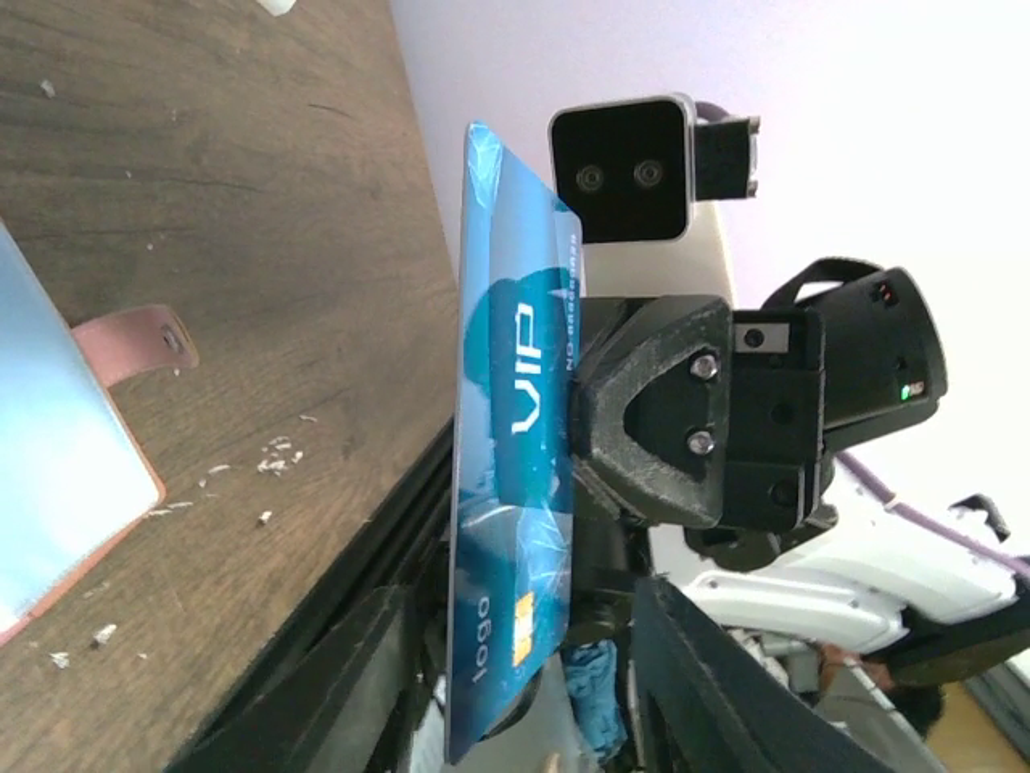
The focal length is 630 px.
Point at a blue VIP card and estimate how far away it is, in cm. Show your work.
Location: (520, 234)
Edge pixels: (506, 709), (523, 165)
Size in pixels = sqrt((523 - 506)^2 + (709 - 165)^2) = 544 px
Real size ≈ 8.3 cm
Distance = focal length * real size / size in pixels = 630 * 8.3 / 544 = 9.6 cm
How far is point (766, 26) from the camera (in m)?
0.596
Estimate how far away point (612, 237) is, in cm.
20.0
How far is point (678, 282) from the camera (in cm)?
20.8
